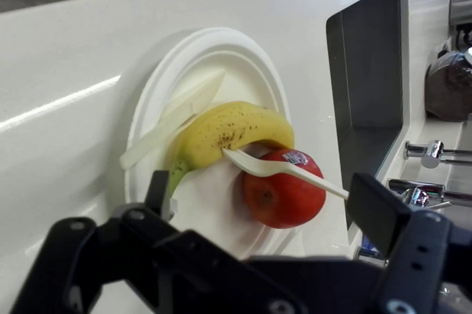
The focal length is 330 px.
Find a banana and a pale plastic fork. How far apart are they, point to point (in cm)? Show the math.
Banana: pixel (240, 124), depth: about 27.5 cm
Pale plastic fork: pixel (265, 167), depth: about 27.9 cm
Gap across the image: about 4.2 cm
Depth gap = 27.9 - 27.5 = 0.4 cm
Straight-line distance = sqrt(gap across the image^2 + depth gap^2) = sqrt(4.2^2 + 0.4^2) = 4.2 cm
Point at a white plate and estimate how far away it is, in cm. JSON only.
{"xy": [215, 37], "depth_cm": 27.5}
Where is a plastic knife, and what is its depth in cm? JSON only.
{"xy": [169, 124], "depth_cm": 24.4}
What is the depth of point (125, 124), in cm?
23.1
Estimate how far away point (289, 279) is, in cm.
8.7
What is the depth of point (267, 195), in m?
0.302
